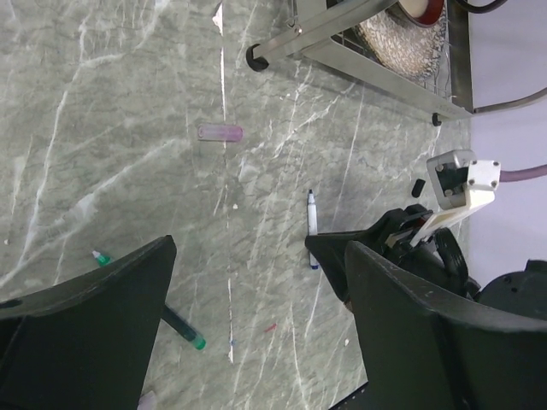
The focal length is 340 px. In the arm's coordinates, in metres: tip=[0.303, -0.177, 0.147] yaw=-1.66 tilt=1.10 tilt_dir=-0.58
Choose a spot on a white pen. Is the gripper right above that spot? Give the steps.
White pen: at (312, 211)
Going straight down, the gripper lands at: (144, 232)
Offset right in the picture ≈ 0.182 m
Offset up in the picture ≈ 0.019 m
Picture right, in the arm's axes = (cos(yaw), sin(yaw)) = (cos(-1.66), sin(-1.66)) = (-0.089, -0.996)
Picture up, in the arm's axes = (-sin(yaw), cos(yaw)) = (0.996, -0.089)
Move = offset right * picture right + offset up * picture up = 0.182 * (-0.089, -0.996) + 0.019 * (0.996, -0.089) = (0.003, -0.183) m
New position = tip + move = (0.303, -0.177) + (0.003, -0.183) = (0.306, -0.360) m
Length of the move = sqrt(0.003^2 + (-0.183)^2) = 0.183 m
Lined up (within 0.02 m)? 0.183 >= 0.02, so no
